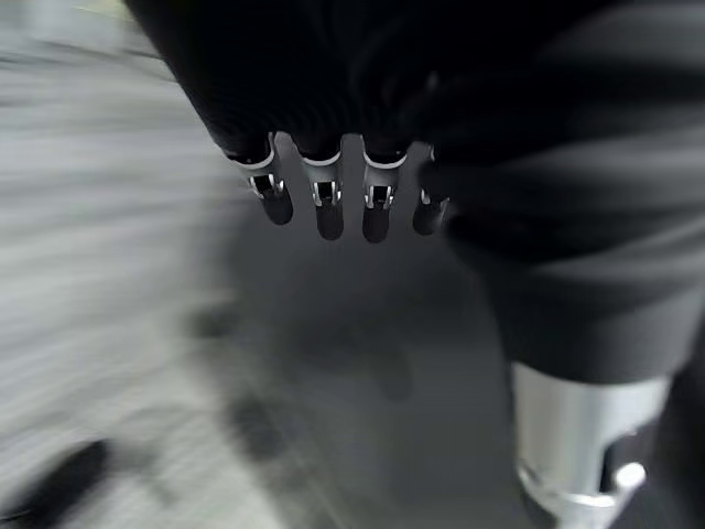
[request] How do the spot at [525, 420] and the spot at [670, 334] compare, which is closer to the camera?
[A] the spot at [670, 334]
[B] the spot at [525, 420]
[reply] [A] the spot at [670, 334]
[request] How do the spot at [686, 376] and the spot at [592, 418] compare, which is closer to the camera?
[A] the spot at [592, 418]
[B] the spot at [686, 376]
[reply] [A] the spot at [592, 418]
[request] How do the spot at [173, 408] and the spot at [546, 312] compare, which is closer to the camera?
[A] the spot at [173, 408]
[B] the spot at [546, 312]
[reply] [B] the spot at [546, 312]
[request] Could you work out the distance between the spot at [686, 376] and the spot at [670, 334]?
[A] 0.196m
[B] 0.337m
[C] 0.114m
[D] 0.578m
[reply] [C] 0.114m
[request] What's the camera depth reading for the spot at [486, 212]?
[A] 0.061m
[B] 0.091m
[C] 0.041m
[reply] [A] 0.061m
